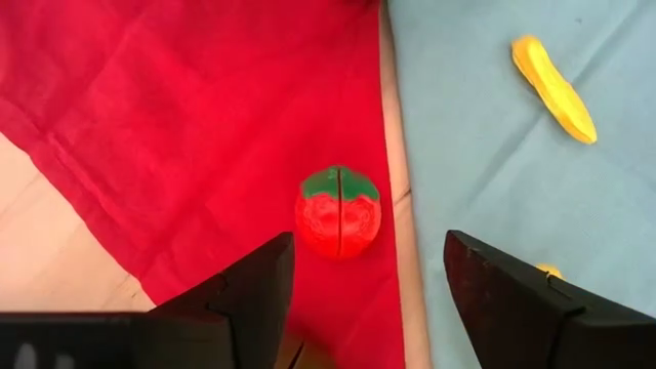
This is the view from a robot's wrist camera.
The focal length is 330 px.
would 20 cm of forward travel leave the gripper short of the red cloth near [185, 113]
Write 1 for yes and 0 for no. 0
Before grasping the red cloth near [185, 113], should you move the gripper right? Write 1 for yes and 0 for no. 0
find the forward offset of the small red plastic strawberry near [338, 212] from the fingertips along the tool axis
In cm, please. Just the number. 4.4
Where does the small red plastic strawberry near [338, 212] sit laterally compared with the fingertips? In cm, please. Just the number. Use signs: + is right. -0.7
